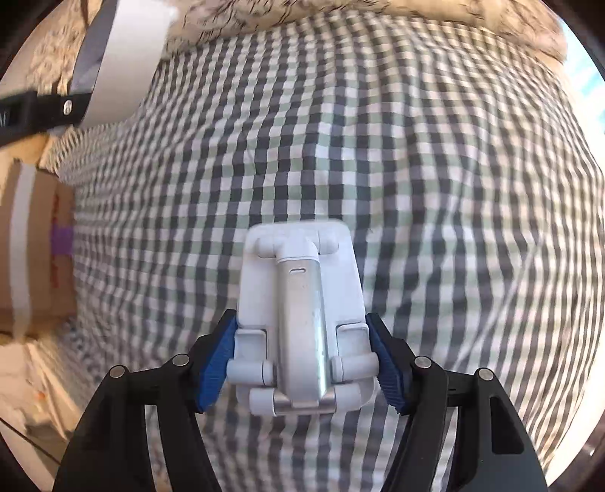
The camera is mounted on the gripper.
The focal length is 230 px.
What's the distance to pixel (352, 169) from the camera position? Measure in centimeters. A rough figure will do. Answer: Roughly 15 cm.
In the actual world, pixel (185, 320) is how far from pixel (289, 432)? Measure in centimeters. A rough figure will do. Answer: Roughly 12 cm.
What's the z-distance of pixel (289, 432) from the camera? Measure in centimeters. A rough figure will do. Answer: Roughly 14 cm.
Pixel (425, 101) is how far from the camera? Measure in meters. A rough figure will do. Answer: Roughly 0.14 m.
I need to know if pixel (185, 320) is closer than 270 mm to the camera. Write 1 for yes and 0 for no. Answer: 1
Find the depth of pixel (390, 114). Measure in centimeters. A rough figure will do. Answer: Roughly 15 cm.
